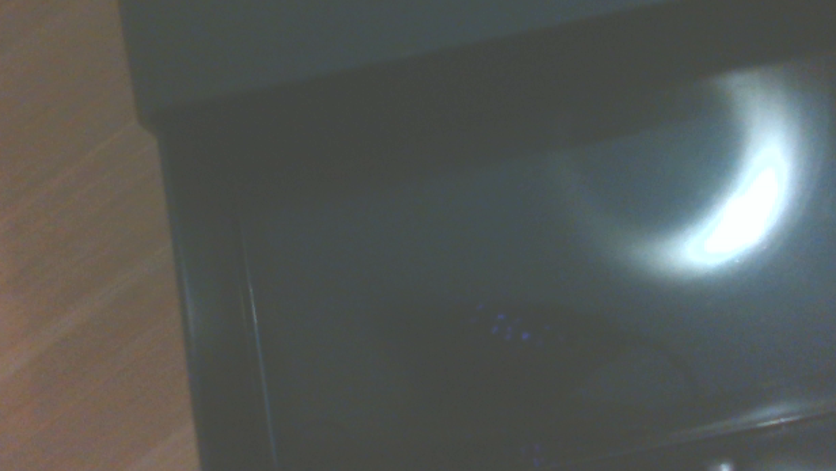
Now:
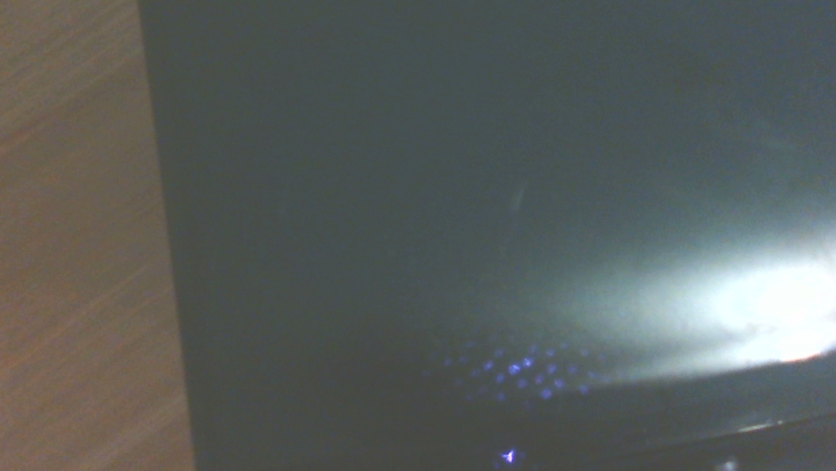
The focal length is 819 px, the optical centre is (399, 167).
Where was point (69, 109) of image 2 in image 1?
out of view
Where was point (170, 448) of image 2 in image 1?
[164, 289]
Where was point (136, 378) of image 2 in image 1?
[130, 225]
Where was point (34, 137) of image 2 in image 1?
[25, 2]
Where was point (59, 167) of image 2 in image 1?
[49, 30]
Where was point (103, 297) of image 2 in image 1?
[96, 151]
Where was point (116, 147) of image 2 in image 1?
[103, 9]
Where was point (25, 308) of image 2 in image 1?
[22, 162]
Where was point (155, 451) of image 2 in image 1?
[150, 292]
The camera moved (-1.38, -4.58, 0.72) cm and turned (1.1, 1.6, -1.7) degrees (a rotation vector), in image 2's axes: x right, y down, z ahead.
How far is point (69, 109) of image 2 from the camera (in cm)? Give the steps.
Match in image 1: out of view, so can't triangulate
Depth by eye ≈ 28.1 cm
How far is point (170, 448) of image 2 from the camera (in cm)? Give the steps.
Match in image 1: (164, 289)
Lens distortion: small
Without the rotation = (164, 289) rotated by (-1.1, -1.6, 1.7) degrees = (134, 299)
Parallax in y = 299 − 448 = -149 px
Pixels from centre = 299 − 167 = 132 px
Depth = (focal length × move down − pixels from centre × move ahead) / parallax = (819 × (-4.58) − 132 × 0.72) / (-149) = (-3751.02 − 95.04) / (-149) = -3846.06 / (-149) = 25.8 cm
